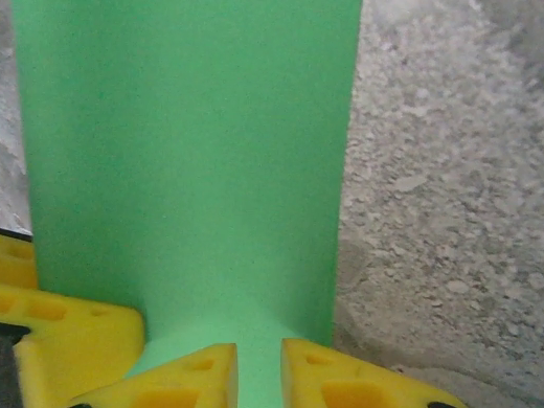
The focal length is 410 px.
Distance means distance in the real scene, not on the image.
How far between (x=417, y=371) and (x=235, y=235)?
1.99 inches

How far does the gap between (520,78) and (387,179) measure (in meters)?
0.027

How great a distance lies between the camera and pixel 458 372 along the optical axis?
0.078 meters

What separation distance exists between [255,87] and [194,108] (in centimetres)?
1.9

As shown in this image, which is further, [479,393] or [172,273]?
[172,273]

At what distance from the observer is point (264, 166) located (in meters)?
0.094

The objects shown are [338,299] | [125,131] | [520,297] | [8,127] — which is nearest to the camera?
[520,297]

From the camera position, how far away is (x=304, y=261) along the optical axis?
0.308 feet

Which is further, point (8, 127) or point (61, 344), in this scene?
point (8, 127)

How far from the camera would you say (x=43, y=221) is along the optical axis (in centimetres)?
13.5

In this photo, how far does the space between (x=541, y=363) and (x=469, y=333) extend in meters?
0.011

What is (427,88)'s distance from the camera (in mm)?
71

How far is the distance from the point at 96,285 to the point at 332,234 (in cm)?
8.4

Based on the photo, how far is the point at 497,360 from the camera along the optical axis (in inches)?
2.87

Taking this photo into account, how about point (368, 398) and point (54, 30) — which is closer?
point (368, 398)

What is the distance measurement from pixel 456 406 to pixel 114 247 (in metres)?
0.101

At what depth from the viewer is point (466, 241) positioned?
0.072 metres

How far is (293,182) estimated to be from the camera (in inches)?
3.58

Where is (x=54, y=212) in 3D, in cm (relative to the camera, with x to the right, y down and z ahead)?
(-7.2, 0.3, 13.2)

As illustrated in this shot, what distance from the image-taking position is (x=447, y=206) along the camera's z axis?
0.240 ft

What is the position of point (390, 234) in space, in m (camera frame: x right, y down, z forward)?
(0.023, 0.006, 0.081)

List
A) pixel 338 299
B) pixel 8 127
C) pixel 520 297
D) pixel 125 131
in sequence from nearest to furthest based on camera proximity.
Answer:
1. pixel 520 297
2. pixel 338 299
3. pixel 125 131
4. pixel 8 127

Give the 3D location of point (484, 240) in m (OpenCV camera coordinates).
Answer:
(0.036, 0.006, 0.070)
